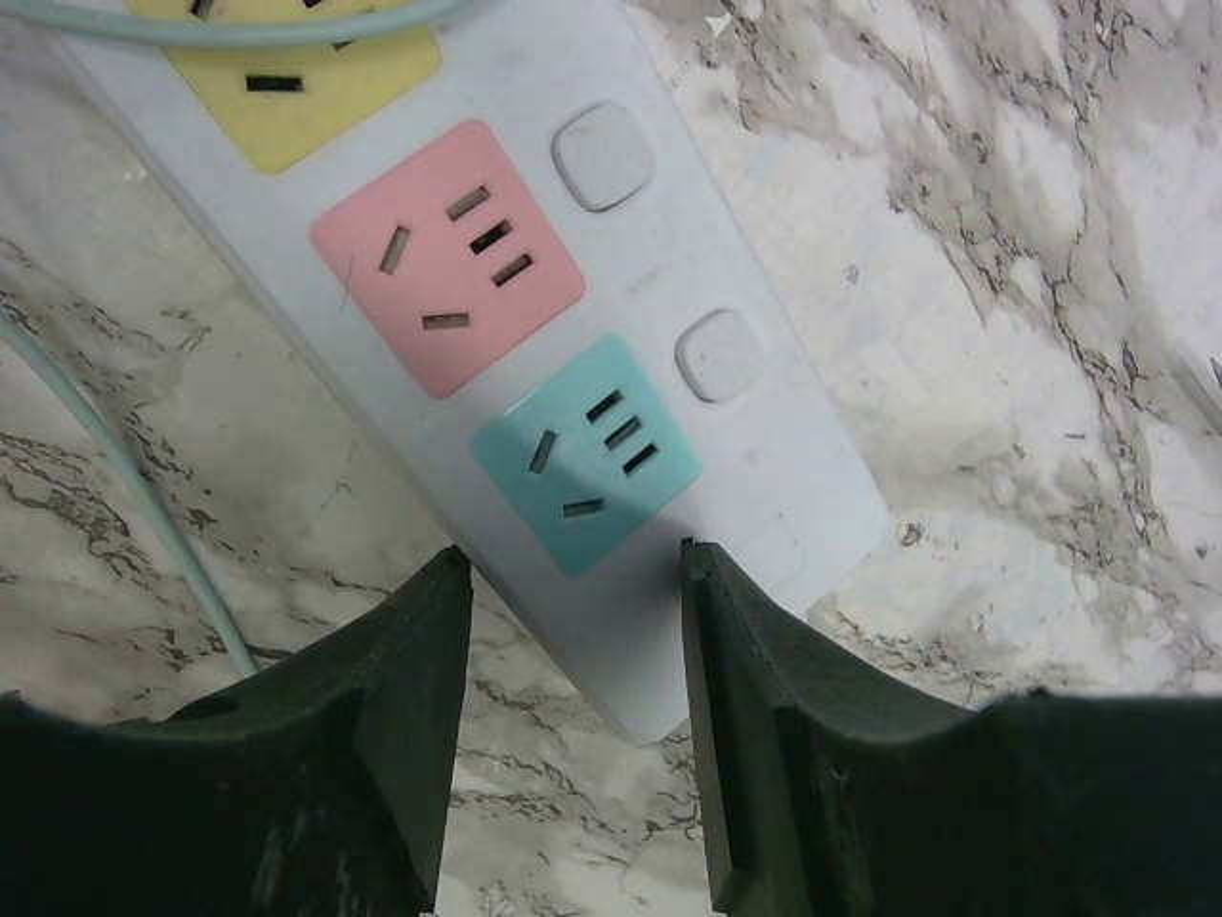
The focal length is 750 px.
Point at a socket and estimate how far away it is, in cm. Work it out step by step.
Location: (447, 253)
Endpoints: (391, 172), (515, 346)
Size in pixels = √((515 − 391)² + (346 − 172)²) = 214 px
True size ≈ 3.3 cm
Depth = focal length × true size / size in pixels = 750 × 3.3 / 214 = 11.6 cm
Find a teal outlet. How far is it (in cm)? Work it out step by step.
Location: (587, 457)
Endpoints: (519, 512), (662, 403)
Size in pixels = √((662 − 519)² + (512 − 403)²) = 180 px
True size ≈ 3.3 cm
Depth = focal length × true size / size in pixels = 750 × 3.3 / 180 = 13.8 cm
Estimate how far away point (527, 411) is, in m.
0.130
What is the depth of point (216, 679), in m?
0.151
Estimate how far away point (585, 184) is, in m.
0.125
